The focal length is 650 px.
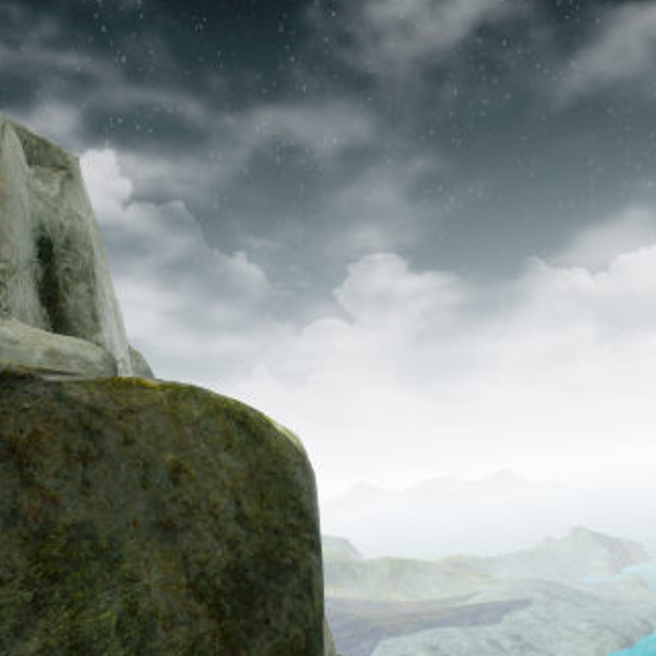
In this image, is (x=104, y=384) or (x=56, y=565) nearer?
(x=56, y=565)

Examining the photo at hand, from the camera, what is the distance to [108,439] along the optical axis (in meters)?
1.72

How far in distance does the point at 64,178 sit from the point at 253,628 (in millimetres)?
16133

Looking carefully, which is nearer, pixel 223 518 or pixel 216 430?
pixel 223 518

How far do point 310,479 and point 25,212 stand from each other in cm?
1273

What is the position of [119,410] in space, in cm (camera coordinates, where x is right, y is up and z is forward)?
(-52, -23, 179)

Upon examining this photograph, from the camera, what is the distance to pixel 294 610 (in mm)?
1817

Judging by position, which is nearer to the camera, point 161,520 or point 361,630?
point 161,520

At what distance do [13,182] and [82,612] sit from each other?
1247cm

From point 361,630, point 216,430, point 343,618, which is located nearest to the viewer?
point 216,430

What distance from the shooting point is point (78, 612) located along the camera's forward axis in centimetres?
144

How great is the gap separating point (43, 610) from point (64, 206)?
15.1m

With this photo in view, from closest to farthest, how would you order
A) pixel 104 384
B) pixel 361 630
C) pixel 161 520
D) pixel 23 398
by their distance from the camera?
pixel 23 398
pixel 161 520
pixel 104 384
pixel 361 630

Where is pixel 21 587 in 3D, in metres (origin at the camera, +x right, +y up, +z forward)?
(-0.60, -0.53, 1.40)

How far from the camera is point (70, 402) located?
1682mm

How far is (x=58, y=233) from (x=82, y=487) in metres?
14.2

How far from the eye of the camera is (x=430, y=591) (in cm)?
7523

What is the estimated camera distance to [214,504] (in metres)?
1.86

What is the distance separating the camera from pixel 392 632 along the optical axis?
54637 mm

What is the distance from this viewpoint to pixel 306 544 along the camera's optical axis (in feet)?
6.63

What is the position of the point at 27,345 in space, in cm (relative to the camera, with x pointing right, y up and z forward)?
(-263, -20, 641)

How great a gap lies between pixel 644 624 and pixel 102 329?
59.0 meters

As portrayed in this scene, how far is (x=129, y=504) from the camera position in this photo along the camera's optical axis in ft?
5.46
